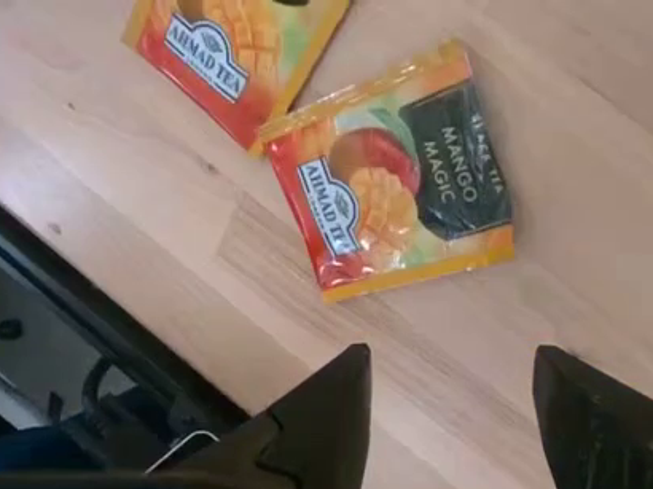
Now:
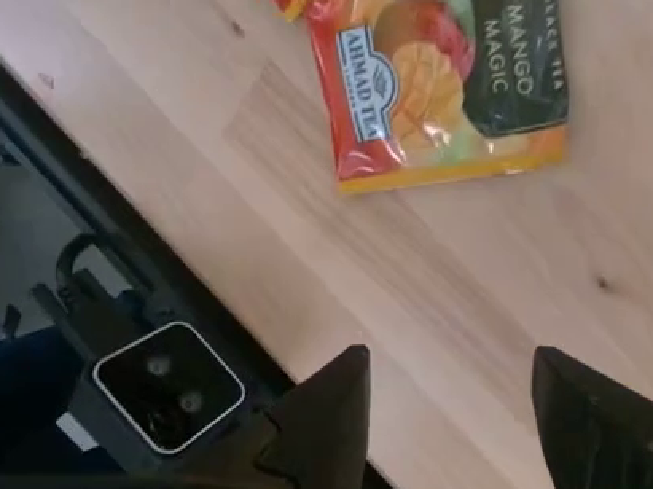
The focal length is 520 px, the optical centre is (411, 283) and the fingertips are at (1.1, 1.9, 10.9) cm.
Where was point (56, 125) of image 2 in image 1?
[67, 262]
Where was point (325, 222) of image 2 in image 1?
[317, 326]
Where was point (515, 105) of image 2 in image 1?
[464, 211]
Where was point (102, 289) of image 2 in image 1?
[126, 413]
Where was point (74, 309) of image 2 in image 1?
[102, 435]
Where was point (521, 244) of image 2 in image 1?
[494, 329]
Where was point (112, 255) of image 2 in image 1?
[132, 373]
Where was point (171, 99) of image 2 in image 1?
[164, 233]
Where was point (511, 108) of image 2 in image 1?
[462, 214]
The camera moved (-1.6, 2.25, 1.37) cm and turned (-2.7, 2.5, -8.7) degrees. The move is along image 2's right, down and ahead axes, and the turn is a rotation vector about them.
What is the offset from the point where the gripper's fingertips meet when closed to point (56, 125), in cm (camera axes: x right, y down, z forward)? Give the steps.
In image 1: (67, 262)
Lens distortion: small
With the camera's turn undone = (67, 262) rotated by (2.7, -2.5, 8.7) degrees = (41, 181)
Parallax in y = 181 - 125 = 56 px
Pixels from centre = 181 - 283 = -102 px
Depth = (focal length × move down - pixels from centre × move ahead) / parallax = (520 × 2.25 - (-102) × 1.37) / 56 = (1170 - (-139.74)) / 56 = 1309.74 / 56 = 23.4 cm
Right of the camera ≈ -16.2 cm
Down from the camera ≈ -7.2 cm
Offset = (right, down, depth) - fingertips = (-16.2, -7.2, 23.4) - (1.1, 1.9, 10.9) = (-17.3, -9.1, 12.5) cm
Between the fingers? no
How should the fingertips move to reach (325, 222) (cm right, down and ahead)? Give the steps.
In image 1: (317, 326)
Lens distortion: small
With the camera's turn undone = (317, 326) rotated by (2.7, -2.5, 8.7) degrees = (290, 285)
Parallax in y = 285 - 222 = 63 px
Pixels from centre = 285 - 283 = 2 px
Depth = (focal length × move down - pixels from centre × move ahead) / parallax = (520 × 2.25 - 2 × 1.37) / 63 = (1170 - 2.74) / 63 = 1167.26 / 63 = 18.5 cm
Right of the camera = (x - centre x) × depth / focal length = (325 - 411) × 18.5 / 520 = -3.1 cm
Down from the camera = (y - centre y) × depth / focal length = (222 - 283) × 18.5 / 520 = -2.2 cm
Offset = (right, down, depth) - fingertips = (-3.1, -2.2, 18.5) - (1.1, 1.9, 10.9) = (-4.2, -4.1, 7.6) cm
Between the fingers? no
